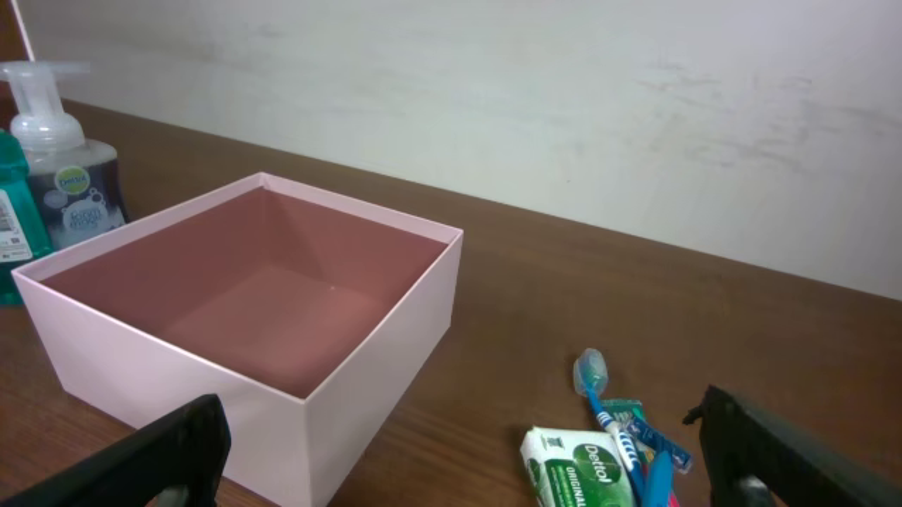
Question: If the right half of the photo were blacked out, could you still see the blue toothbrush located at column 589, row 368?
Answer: No

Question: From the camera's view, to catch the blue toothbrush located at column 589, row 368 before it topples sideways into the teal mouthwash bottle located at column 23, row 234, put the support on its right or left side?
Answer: Left

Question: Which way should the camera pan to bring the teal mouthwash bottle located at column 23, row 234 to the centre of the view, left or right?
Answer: Left

